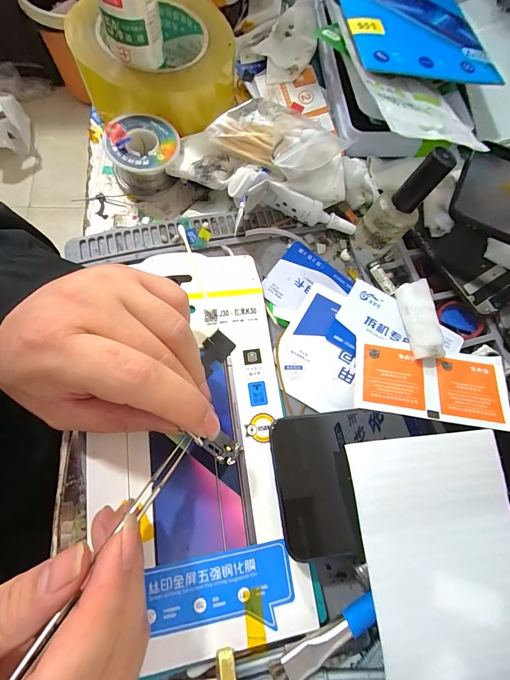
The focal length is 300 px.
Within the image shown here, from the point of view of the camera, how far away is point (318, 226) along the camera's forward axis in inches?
9.62

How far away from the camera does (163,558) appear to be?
0.164 m

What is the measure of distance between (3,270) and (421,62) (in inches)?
12.30

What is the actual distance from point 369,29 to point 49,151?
1364 mm

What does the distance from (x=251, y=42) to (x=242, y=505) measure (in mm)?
402

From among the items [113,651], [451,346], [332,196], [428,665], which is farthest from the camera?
[332,196]

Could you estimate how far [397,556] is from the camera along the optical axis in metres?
0.151

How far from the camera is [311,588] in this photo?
17.0cm

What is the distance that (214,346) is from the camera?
8.01 inches

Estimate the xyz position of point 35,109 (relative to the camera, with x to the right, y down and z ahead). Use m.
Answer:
(-0.814, -0.858, 1.116)

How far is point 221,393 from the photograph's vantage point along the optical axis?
0.196 m

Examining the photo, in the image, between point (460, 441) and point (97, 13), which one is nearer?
point (460, 441)

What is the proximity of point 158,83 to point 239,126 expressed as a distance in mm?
64

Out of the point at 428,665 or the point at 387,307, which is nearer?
the point at 428,665

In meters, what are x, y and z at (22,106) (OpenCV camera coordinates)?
(-0.857, -0.861, 1.108)

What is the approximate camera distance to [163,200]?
243 mm

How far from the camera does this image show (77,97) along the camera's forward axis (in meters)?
1.153

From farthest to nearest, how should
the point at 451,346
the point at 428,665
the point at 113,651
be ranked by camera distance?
the point at 451,346, the point at 428,665, the point at 113,651

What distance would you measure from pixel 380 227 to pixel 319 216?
4.6 centimetres

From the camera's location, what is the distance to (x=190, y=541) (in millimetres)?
169

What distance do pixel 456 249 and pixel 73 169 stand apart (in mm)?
1434

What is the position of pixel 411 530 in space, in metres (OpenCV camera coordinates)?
(0.081, 0.098, 0.155)

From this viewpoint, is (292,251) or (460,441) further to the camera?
(292,251)
